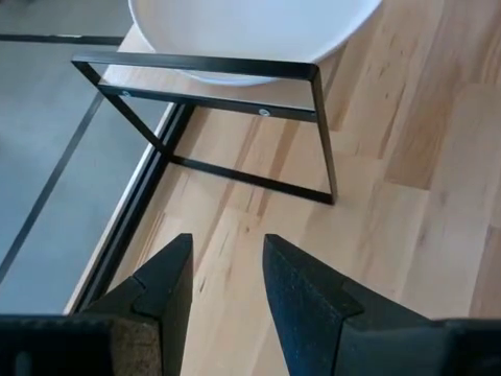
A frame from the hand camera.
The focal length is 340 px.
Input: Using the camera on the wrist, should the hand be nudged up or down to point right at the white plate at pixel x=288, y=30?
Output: That's a move up.
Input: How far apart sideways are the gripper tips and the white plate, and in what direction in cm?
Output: Maybe 5.0 centimetres to the right.
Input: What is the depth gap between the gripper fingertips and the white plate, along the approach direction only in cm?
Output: That'd be 16.2 centimetres.
